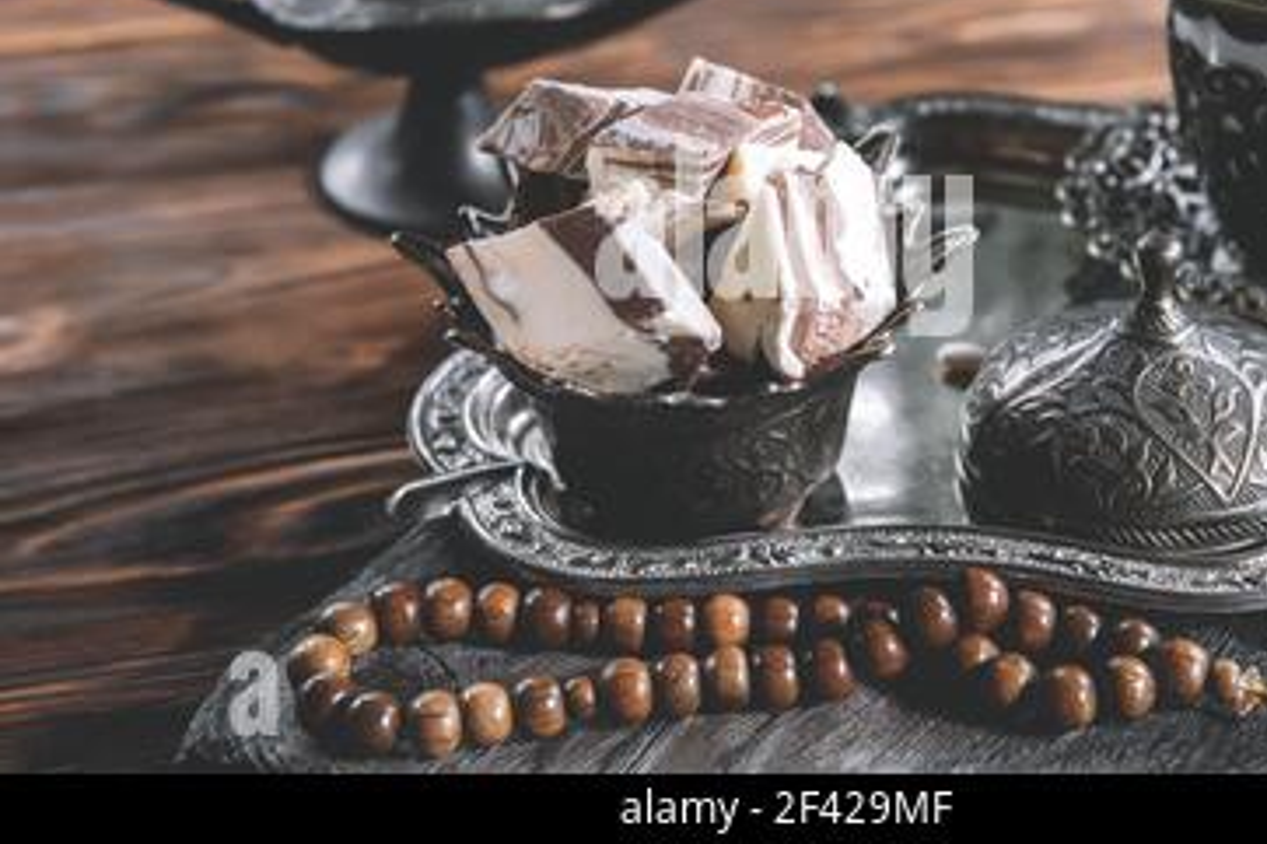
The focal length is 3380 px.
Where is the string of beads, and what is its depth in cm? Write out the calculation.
Pixel: (743, 660)
Opposite edges: (288, 667), (1254, 674)
Apparent span = sqrt((1254 - 288)^2 + (674 - 667)^2) = 966 px
Real span ≈ 19.9 cm
Distance = focal length * real span / apparent span = 3380 * 19.9 / 966 = 69.6 cm
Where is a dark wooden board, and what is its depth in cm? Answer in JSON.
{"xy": [915, 719], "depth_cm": 69.2}
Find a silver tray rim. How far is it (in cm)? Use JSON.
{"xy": [1016, 551], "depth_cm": 70.7}
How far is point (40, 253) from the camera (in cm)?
94.6
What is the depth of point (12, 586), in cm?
78.4
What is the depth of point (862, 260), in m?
0.71
